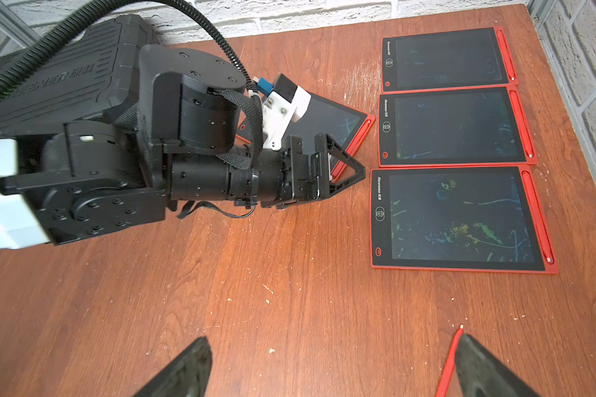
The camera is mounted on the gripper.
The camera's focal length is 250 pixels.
length of the writing tablet seen at (460, 128): 227 mm.
the stylus seen at (530, 188)-the writing tablet seen at (460, 128) closer to camera: The stylus.
d(the writing tablet seen at (460, 128), the stylus seen at (530, 188)): 129 mm.
